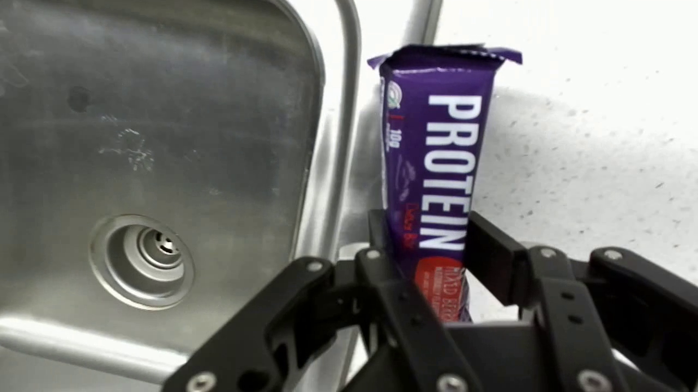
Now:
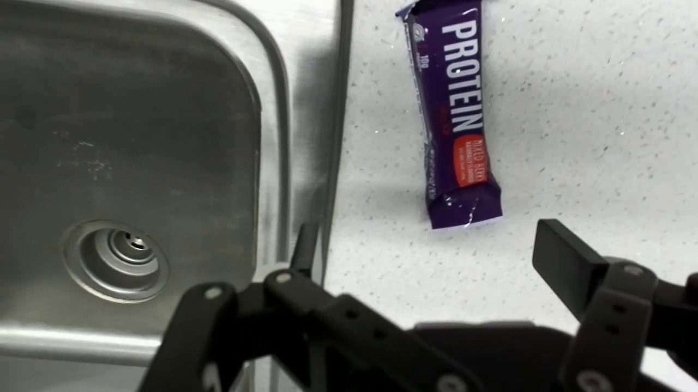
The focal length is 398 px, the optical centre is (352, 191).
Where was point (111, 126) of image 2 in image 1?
[159, 115]
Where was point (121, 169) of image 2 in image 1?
[163, 162]
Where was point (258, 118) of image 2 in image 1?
[322, 97]
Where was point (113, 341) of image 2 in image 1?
[124, 350]
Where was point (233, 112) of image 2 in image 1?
[286, 111]
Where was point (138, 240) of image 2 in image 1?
[168, 244]
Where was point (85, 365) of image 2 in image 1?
[91, 372]
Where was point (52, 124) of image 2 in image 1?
[101, 108]
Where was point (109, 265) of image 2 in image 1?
[134, 266]
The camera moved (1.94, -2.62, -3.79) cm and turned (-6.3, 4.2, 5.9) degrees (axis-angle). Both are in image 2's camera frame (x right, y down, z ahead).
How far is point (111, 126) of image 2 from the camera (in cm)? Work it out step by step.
Same point in image 1: (159, 115)
Lens distortion: small
With the camera's turn undone = (159, 115) rotated by (6.3, -4.2, -5.9) degrees = (106, 88)
Parallax in y = 88 - 126 = -38 px
Pixels from centre = 88 - 191 = -103 px
Depth = (focal length · move down - pixels from centre · move ahead) / parallax = (398 · (-2.62) - (-103) · (-3.79)) / (-38) = (-1042.76 - 390.37) / (-38) = -1433.13 / (-38) = 37.7 cm
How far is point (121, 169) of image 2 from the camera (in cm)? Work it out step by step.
Same point in image 1: (163, 162)
Lens distortion: small
With the camera's turn undone = (163, 162) rotated by (6.3, -4.2, -5.9) degrees = (119, 138)
Parallax in y = 138 - 169 = -31 px
Pixels from centre = 138 - 191 = -53 px
Depth = (focal length · move down - pixels from centre · move ahead) / parallax = (398 · (-2.62) - (-53) · (-3.79)) / (-31) = (-1042.76 - 200.87) / (-31) = -1243.63 / (-31) = 40.1 cm
